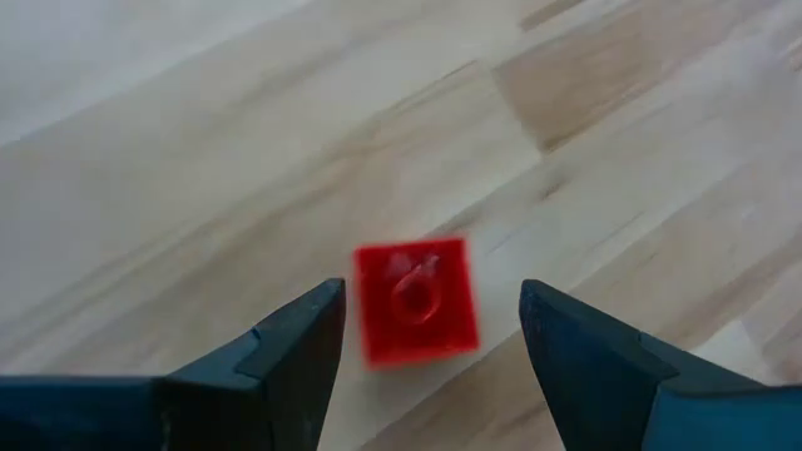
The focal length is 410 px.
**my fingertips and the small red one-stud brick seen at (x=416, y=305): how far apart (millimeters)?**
The gap between the jaw tips and the small red one-stud brick seen at (x=416, y=305) is about 9 mm.

